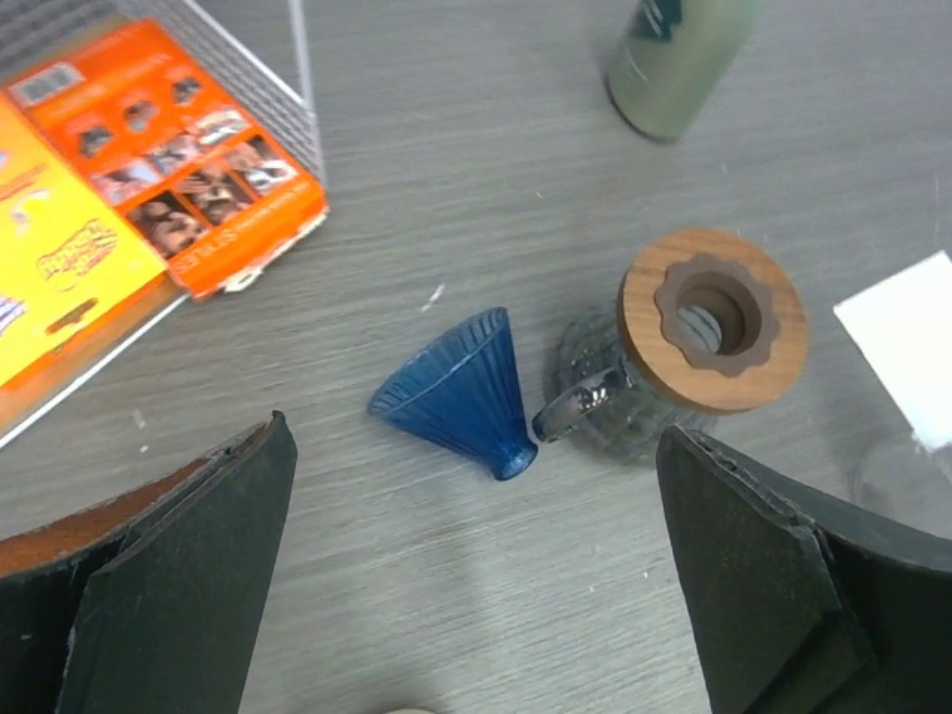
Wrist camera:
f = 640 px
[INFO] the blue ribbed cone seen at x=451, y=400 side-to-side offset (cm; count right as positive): -2
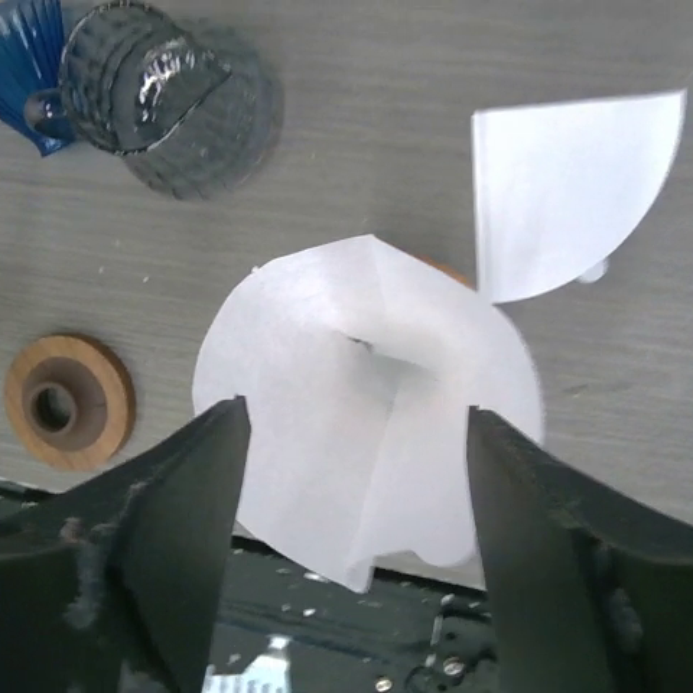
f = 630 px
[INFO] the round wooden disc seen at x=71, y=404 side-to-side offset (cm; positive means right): -20
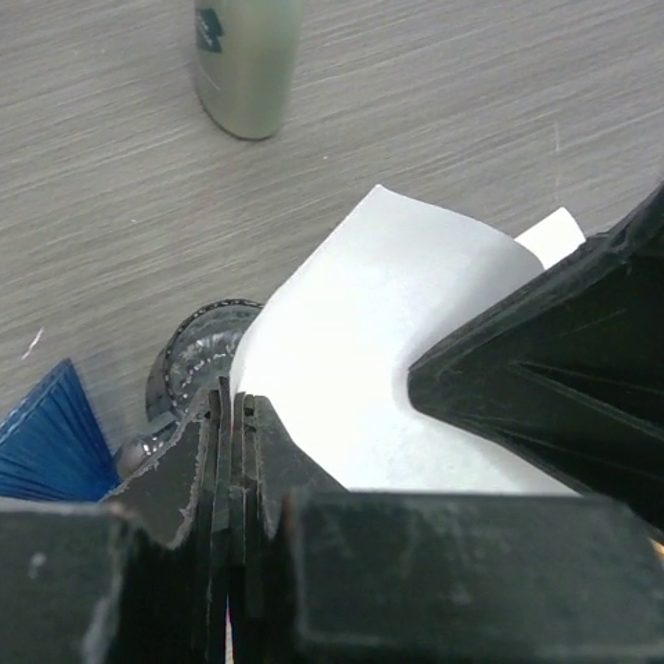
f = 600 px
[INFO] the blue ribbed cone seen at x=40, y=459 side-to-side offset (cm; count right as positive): -11
